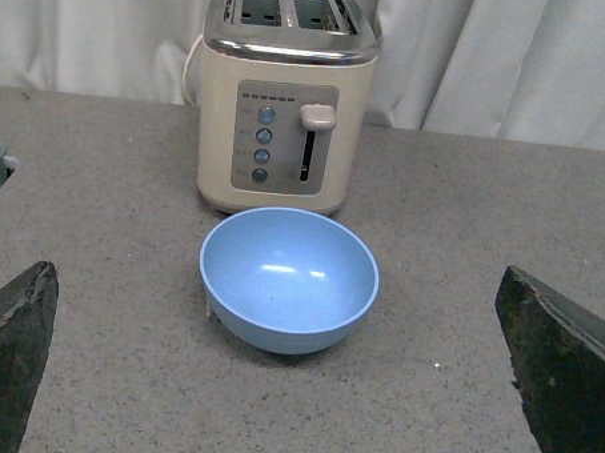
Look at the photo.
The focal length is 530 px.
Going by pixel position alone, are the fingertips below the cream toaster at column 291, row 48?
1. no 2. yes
2
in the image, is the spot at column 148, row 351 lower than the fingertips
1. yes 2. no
1
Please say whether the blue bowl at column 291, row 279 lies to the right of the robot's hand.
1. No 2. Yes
2
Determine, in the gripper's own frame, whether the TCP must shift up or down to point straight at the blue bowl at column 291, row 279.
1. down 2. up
1
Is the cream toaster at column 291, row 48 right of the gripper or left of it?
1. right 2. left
1
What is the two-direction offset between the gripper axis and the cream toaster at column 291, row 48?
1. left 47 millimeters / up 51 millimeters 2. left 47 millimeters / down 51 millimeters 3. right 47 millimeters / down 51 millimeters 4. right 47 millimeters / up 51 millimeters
3
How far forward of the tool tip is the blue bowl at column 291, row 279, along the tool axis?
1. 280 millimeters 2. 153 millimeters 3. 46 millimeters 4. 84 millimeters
1
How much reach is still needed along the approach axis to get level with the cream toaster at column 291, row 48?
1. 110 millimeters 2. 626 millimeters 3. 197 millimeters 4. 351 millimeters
4
